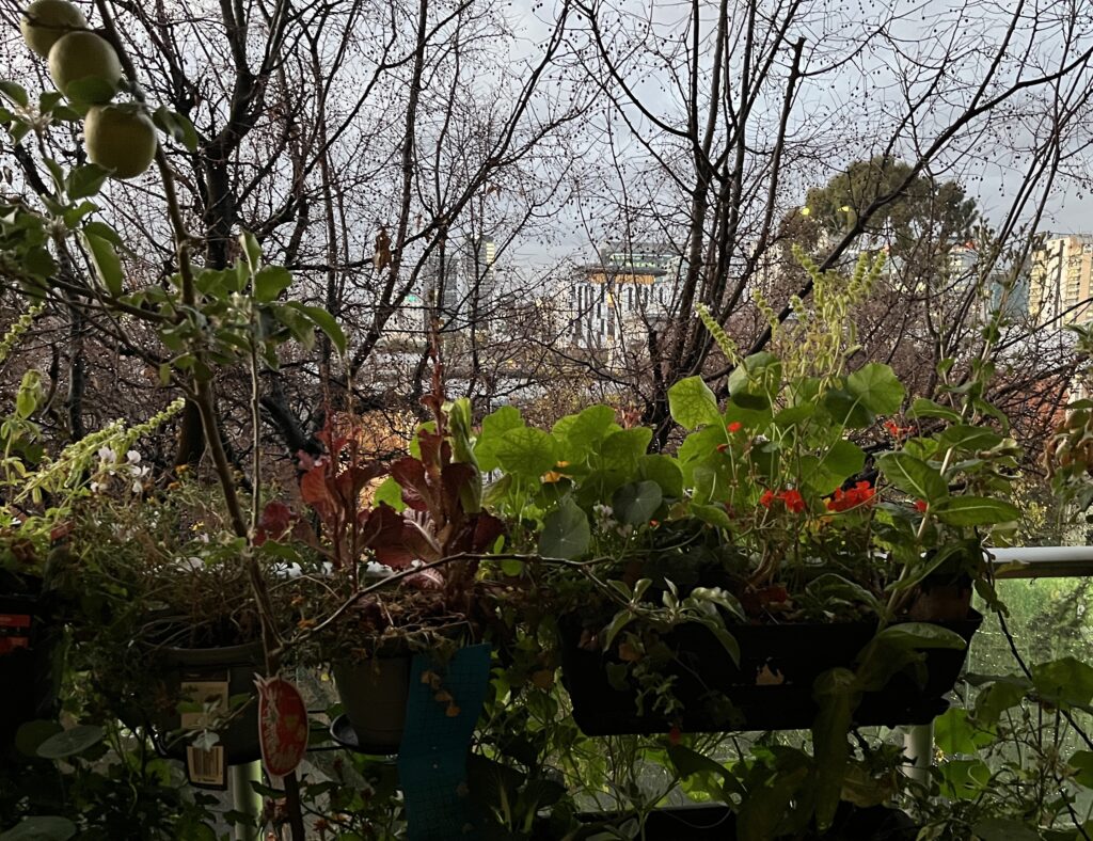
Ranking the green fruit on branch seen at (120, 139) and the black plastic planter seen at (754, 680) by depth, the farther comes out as the black plastic planter.
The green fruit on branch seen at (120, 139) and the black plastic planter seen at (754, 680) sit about 3 ft from each other.
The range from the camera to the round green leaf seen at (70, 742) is 5 ft.
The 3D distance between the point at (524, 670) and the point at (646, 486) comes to 1 ft.
